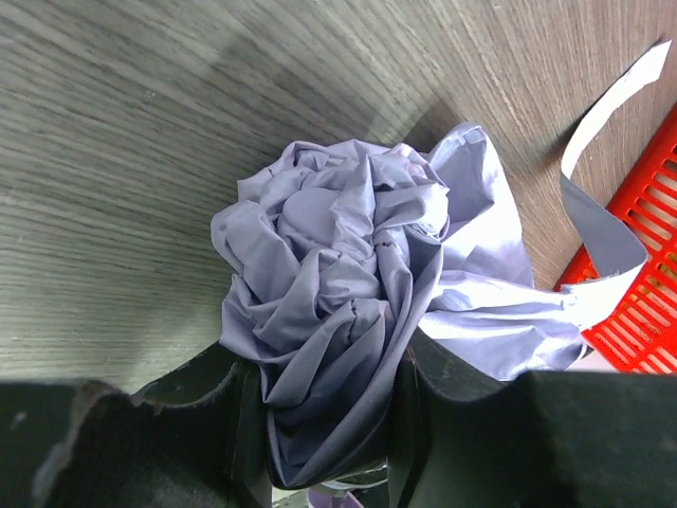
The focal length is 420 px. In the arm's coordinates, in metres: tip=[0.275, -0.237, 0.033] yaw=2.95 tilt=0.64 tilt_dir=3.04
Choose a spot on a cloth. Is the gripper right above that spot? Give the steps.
Cloth: pixel (355, 242)
Where the gripper would land: (293, 266)
Error right in the picture ~ -0.003 m
Error up in the picture ~ 0.048 m
Picture right, in the arm's axes = (cos(yaw), sin(yaw)) = (cos(2.95), sin(2.95)) = (-0.982, 0.190)
Picture up, in the arm's axes = (-sin(yaw), cos(yaw)) = (-0.190, -0.982)
Move = error right * picture right + error up * picture up = -0.003 * (-0.982, 0.190) + 0.048 * (-0.190, -0.982) = (-0.006, -0.048) m
Target = tip + move = (0.275, -0.237) + (-0.006, -0.048) = (0.269, -0.285) m
Length of the move = sqrt((-0.006)**2 + (-0.048)**2) = 0.048 m
Lined up (within 0.02 m)? 0.048 >= 0.02, so no
